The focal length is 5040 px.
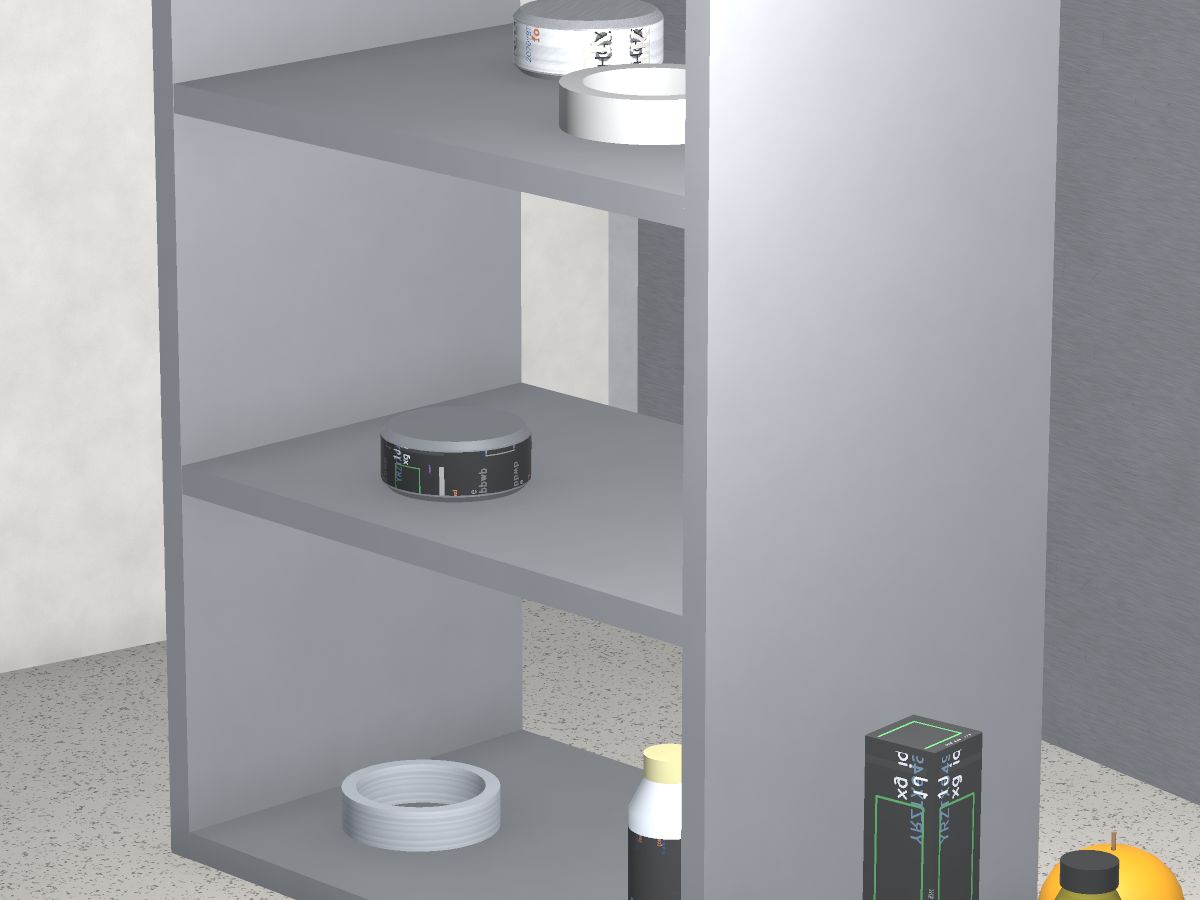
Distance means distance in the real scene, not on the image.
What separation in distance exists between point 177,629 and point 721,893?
1.405 feet

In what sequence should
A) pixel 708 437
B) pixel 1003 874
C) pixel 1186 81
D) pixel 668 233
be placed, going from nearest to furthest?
1. pixel 708 437
2. pixel 1003 874
3. pixel 1186 81
4. pixel 668 233

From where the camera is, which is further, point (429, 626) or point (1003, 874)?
point (429, 626)

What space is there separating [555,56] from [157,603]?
0.666 m

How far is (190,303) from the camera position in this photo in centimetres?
285.8

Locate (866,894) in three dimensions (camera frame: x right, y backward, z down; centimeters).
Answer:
(13.4, -253.7, 22.4)

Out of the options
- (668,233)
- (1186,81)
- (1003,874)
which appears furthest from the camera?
(668,233)

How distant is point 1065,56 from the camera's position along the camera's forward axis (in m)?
3.109

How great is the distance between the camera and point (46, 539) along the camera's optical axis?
327.6 centimetres

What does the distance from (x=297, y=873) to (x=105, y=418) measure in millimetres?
509

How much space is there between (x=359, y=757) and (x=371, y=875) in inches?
6.55

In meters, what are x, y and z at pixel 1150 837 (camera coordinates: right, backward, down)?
(0.325, -2.979, 0.229)

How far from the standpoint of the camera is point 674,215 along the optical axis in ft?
8.367

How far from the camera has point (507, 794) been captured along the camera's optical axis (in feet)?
9.844

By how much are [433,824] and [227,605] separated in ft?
0.574

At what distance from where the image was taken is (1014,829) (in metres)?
2.804

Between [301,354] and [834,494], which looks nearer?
[834,494]

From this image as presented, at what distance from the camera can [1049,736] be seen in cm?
322.6

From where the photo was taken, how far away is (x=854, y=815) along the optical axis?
2.703 metres

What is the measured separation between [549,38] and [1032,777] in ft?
1.616

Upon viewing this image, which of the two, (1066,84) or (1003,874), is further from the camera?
(1066,84)

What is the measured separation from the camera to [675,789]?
9.008 feet

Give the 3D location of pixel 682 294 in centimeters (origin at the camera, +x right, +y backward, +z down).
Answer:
(5.7, -348.9, -10.8)
